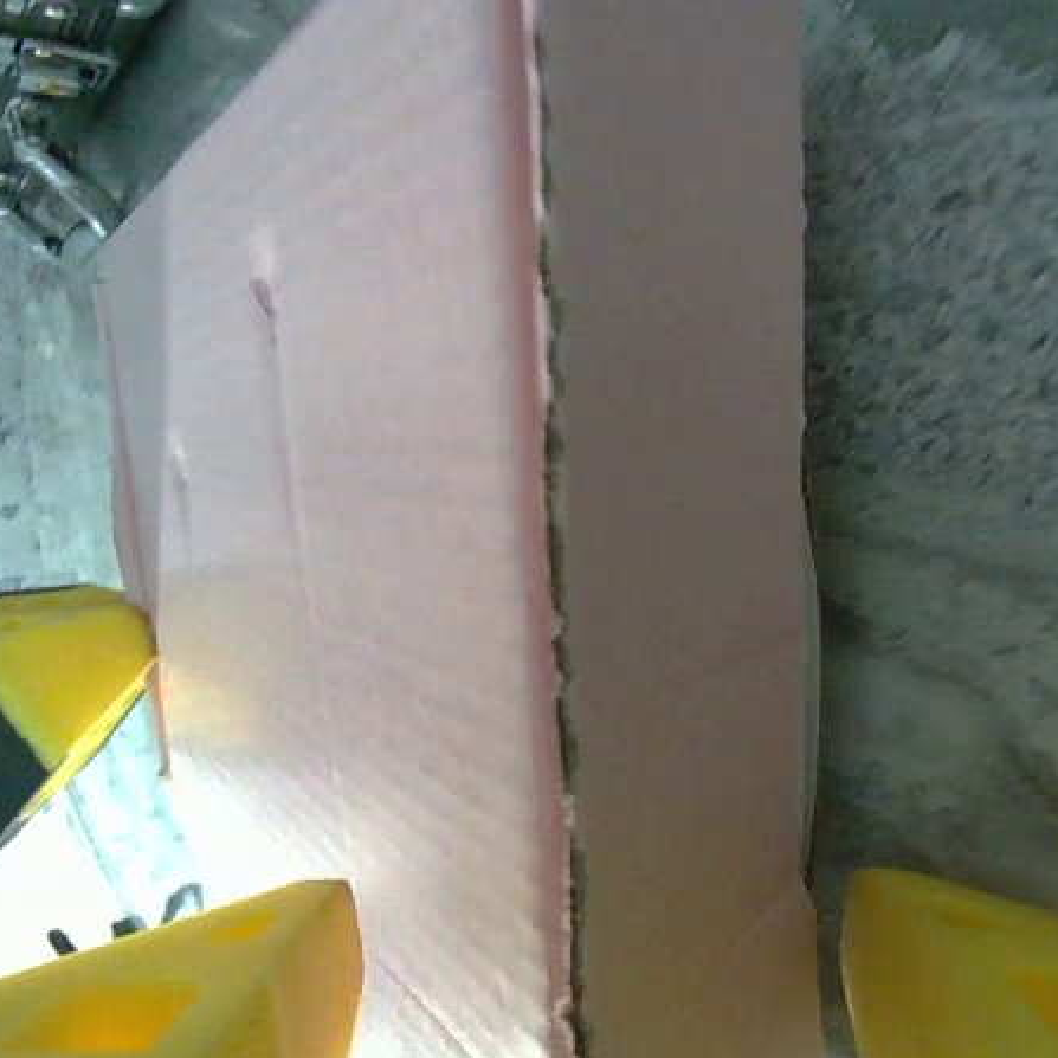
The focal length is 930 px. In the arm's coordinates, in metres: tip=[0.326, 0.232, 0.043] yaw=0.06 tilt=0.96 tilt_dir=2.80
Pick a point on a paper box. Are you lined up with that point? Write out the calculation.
Paper box: pixel (450, 318)
Where the gripper would land if lowered vertically: (603, 919)
Error right in the image ≈ -0.004 m
Error up in the image ≈ 0.059 m
Image right, in the arm's axes = (cos(yaw), sin(yaw)) = (cos(0.06), sin(0.06)) = (0.998, 0.060)
Image up, in the arm's axes = (-sin(yaw), cos(yaw)) = (-0.060, 0.998)
Move = error right × image right + error up × image up = -0.004 × (0.998, 0.060) + 0.059 × (-0.060, 0.998) = (-0.008, 0.059) m
Target = tip + move = (0.326, 0.232) + (-0.008, 0.059) = (0.318, 0.291) m
Length of the move = √((-0.008)² + 0.059²) = 0.060 m
Lined up (within 0.02 m)? 0.060 ≥ 0.02, so no
